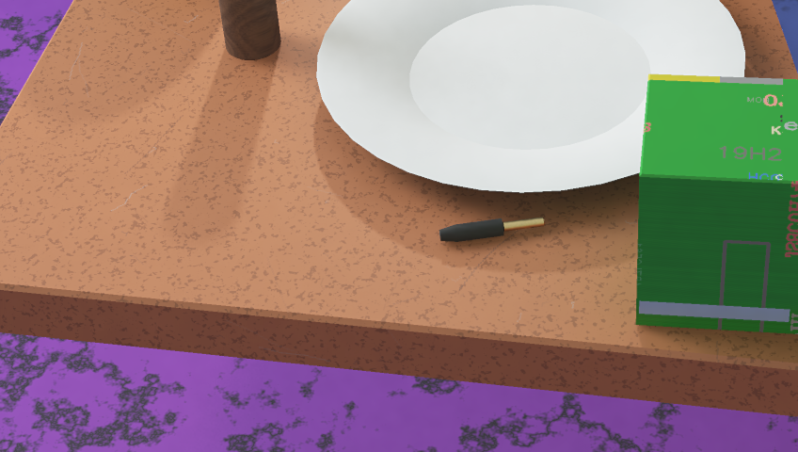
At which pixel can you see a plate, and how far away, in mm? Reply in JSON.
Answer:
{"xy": [514, 83], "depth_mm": 878}

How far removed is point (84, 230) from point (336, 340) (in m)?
0.127

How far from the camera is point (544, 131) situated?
2.789ft

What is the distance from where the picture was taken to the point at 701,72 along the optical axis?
33.97 inches

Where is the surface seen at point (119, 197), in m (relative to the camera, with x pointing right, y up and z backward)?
(-0.123, 0.013, -0.841)

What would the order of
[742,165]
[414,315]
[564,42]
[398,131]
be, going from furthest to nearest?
[564,42] > [398,131] > [414,315] > [742,165]

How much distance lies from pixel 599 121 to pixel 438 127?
0.237ft

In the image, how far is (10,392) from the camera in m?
1.831

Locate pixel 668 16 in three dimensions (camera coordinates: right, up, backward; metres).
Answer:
(0.127, 0.098, -0.899)

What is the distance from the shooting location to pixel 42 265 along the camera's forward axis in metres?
0.810

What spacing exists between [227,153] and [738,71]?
0.232 m

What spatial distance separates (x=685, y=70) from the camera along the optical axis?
2.845ft

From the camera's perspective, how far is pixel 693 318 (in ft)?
2.466

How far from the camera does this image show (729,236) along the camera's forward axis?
28.39 inches

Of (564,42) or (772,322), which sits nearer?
(772,322)

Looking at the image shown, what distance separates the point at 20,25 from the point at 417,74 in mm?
1494

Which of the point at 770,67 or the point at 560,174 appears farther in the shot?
the point at 770,67

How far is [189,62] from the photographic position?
91.4 centimetres
